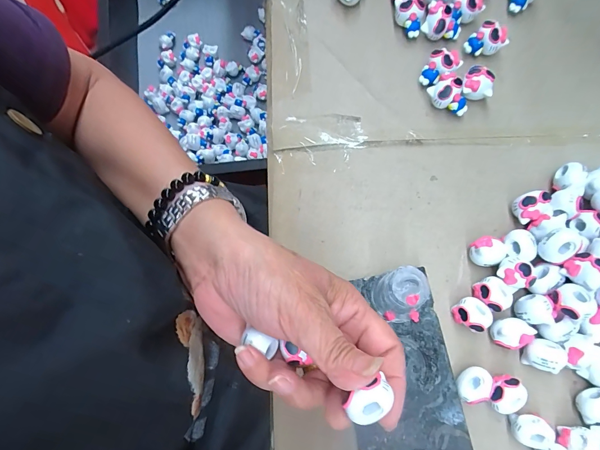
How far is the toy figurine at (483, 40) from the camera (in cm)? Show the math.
Opposite edges: (464, 42), (508, 42)
True size ≈ 3.9 cm
Size in pixels = 508 − 464 = 44 px
Focal length ≈ 330 px
Distance from the camera = focal length × true size ÷ size in pixels = 330 × 3.9 ÷ 44 = 29.2 cm
